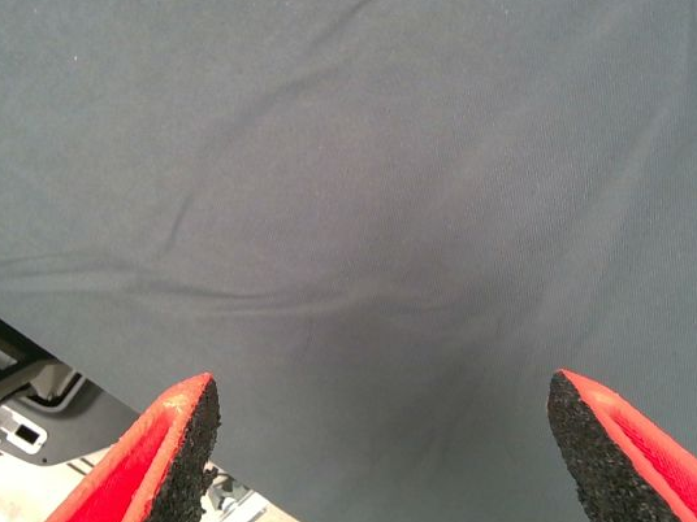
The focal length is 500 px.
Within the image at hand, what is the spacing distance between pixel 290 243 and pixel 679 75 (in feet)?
0.58

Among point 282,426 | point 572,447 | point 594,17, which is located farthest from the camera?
point 282,426

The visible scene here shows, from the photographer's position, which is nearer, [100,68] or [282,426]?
[100,68]

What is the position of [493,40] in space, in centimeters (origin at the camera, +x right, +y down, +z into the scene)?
(5.9, -8.9, 20.4)

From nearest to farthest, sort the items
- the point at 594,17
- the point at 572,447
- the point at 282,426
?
1. the point at 572,447
2. the point at 594,17
3. the point at 282,426

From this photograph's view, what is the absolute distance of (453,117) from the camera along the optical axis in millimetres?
211

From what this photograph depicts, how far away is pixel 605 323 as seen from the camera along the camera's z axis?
233mm

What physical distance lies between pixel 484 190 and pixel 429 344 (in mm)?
75

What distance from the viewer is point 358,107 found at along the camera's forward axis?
8.25 inches

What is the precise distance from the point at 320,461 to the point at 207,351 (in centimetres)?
8.0

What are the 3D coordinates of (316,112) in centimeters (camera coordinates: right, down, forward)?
(-1.3, -6.2, 21.0)

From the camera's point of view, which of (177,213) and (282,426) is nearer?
(177,213)

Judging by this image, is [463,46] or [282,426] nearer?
[463,46]

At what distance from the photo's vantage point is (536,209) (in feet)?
0.72

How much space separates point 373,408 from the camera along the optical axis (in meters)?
0.24

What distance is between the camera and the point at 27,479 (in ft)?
4.32

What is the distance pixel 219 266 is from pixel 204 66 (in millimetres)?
85

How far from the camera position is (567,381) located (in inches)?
3.63

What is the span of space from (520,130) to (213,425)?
17.6cm

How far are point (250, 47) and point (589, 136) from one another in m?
0.15

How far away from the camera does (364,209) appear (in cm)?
22.0

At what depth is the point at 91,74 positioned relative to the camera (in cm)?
20.4

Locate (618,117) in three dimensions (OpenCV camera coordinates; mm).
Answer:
(113, -60, 211)
